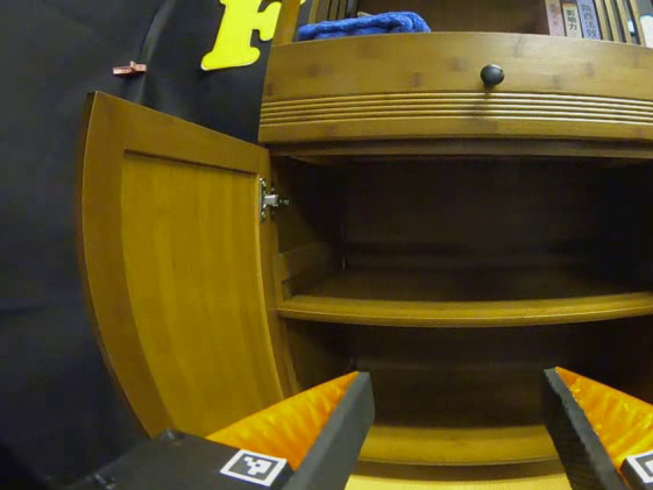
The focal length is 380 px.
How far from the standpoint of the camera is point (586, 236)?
0.640 metres

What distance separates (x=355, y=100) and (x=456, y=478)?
64.9 centimetres

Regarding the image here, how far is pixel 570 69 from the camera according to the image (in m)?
0.315

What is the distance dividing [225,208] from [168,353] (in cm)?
16.8

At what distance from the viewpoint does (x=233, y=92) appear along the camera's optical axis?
945 mm

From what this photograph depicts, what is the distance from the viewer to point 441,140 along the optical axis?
38.8 cm

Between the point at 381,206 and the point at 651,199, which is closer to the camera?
the point at 651,199

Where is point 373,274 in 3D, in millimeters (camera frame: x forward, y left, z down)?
(697, -86, 62)

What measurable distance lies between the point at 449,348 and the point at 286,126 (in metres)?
0.632

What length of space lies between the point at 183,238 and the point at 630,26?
0.752m

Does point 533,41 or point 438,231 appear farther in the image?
point 438,231

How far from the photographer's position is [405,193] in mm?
749

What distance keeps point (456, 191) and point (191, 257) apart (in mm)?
575

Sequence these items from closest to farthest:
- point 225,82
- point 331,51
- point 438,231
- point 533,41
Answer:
point 533,41, point 331,51, point 438,231, point 225,82

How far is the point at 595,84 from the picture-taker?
1.003 ft

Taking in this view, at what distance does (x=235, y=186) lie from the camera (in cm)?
38.1

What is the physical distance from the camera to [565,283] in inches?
19.51

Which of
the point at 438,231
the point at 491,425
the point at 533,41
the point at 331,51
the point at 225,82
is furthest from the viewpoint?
the point at 225,82

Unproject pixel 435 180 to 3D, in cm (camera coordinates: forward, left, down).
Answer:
(72.7, -22.2, -14.9)

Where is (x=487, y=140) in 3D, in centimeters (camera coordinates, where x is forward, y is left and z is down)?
(37.0, -17.5, -13.3)

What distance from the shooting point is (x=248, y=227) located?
419 mm

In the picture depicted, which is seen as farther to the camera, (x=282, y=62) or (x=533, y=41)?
(x=282, y=62)

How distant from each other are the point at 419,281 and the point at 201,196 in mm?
418
